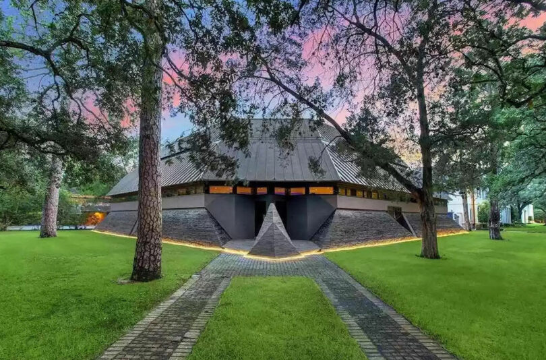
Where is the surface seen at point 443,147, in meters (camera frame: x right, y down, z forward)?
(6.87, -1.31, 12.41)

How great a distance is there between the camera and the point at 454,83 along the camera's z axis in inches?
313

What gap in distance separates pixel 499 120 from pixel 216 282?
11334 millimetres

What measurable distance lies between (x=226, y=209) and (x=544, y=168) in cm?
1678

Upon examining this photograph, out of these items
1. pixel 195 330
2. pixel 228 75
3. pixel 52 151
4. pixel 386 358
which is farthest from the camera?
pixel 52 151

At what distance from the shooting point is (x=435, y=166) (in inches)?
597

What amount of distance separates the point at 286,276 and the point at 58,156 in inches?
319

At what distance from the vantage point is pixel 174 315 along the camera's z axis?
20.0 ft

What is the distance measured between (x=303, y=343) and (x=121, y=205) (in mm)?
32150

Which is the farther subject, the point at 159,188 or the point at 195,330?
the point at 159,188

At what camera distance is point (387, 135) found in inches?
418

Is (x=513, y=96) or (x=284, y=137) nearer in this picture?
(x=513, y=96)

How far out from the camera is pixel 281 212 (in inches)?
912

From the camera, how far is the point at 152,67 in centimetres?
653

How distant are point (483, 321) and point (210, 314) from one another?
16.9ft

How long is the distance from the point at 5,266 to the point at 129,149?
6252 millimetres

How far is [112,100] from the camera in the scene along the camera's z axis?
8.27m

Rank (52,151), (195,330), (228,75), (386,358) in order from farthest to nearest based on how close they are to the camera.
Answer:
(52,151) → (228,75) → (195,330) → (386,358)

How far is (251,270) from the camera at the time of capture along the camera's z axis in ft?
38.5

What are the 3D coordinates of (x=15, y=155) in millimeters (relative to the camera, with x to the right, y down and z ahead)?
(-9593, -915, 11484)

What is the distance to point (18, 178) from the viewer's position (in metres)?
11.8

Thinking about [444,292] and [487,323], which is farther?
[444,292]

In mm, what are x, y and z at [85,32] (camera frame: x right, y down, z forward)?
(-4616, -3622, 7590)
